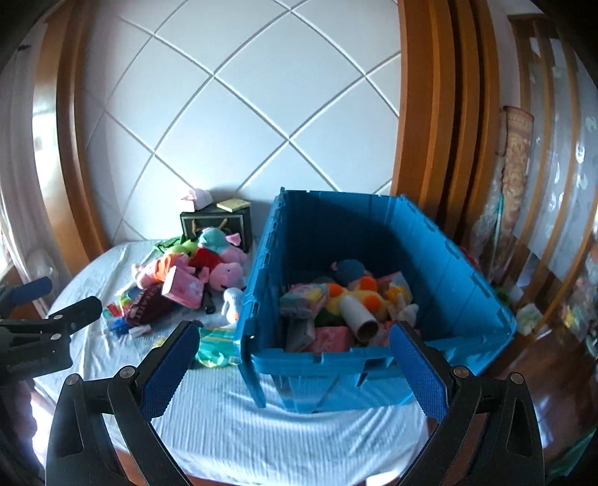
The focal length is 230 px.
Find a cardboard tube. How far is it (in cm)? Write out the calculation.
Location: (358, 312)
Edge pixels: (348, 326), (368, 310)
Size in the image = √((368 − 348)² + (326 − 310)²) = 26 px
Real size ≈ 4.4 cm
Depth = focal length × real size / size in the image = 230 × 4.4 / 26 = 38.9 cm
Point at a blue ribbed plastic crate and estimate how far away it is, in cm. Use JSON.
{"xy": [373, 359], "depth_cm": 22.1}
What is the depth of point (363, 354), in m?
0.225
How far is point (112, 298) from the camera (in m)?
0.656
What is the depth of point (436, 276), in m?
0.448
